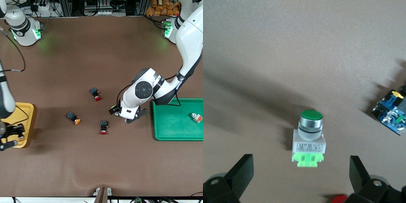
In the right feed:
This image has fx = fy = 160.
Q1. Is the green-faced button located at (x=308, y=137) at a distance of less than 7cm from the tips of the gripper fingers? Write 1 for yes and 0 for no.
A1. 1

